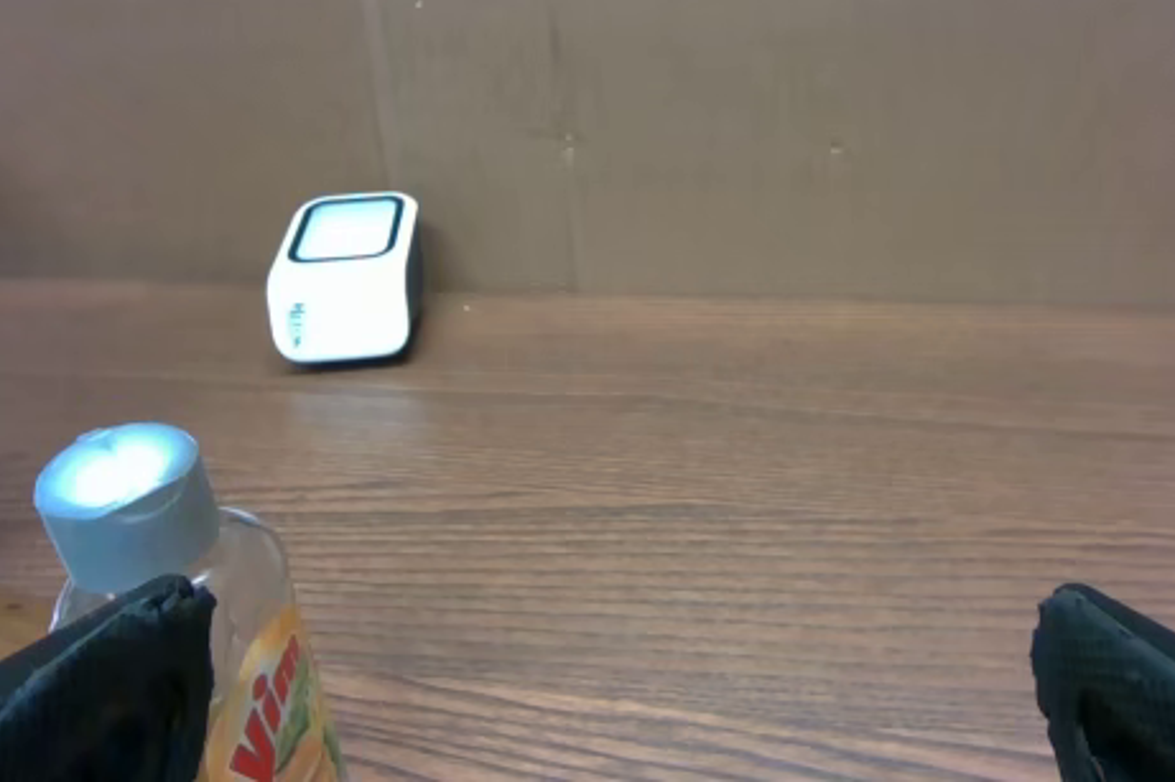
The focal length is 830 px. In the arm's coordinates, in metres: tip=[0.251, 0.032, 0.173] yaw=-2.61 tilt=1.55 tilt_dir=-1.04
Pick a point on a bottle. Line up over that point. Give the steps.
Bottle: pixel (133, 523)
Going straight down, the gripper lands: below the image
Offset right in the image ≈ -0.104 m
Offset up in the image ≈ 0.060 m
Image right, in the arm's axes = (cos(yaw), sin(yaw)) = (cos(-2.61), sin(-2.61)) = (-0.862, -0.507)
Image up, in the arm's axes = (-sin(yaw), cos(yaw)) = (0.507, -0.862)
Move = offset right × image right + offset up × image up = -0.104 × (-0.862, -0.507) + 0.060 × (0.507, -0.862) = (0.120, 0.001) m
Target = tip + move = (0.251, 0.032) + (0.120, 0.001) = (0.371, 0.033) m
Distance to move = √(0.120² + 0.001²) = 0.120 m
Lined up to begin with (within 0.02 m)? 0.120 ≥ 0.02, so no
